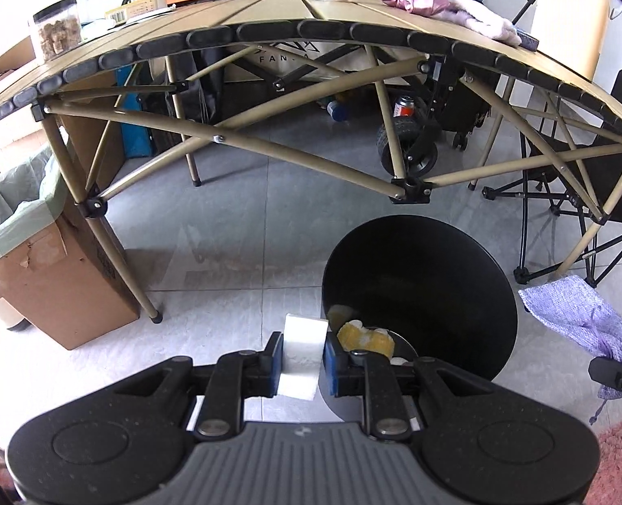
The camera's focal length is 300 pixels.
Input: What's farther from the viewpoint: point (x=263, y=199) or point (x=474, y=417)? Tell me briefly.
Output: I'd go with point (x=263, y=199).
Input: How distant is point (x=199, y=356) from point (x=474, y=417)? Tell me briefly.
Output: Just about 54.1 centimetres.
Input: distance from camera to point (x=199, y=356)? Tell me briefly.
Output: Looks like 51.4 centimetres.
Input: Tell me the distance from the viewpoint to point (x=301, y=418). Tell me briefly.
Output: Maybe 45.4 centimetres.
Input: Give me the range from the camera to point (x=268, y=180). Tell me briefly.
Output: Around 83.6 centimetres.
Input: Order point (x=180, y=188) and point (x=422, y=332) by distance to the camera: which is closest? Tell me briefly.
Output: Pretty sure it's point (x=422, y=332).
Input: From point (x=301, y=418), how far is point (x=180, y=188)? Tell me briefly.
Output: Close to 68.8 centimetres.
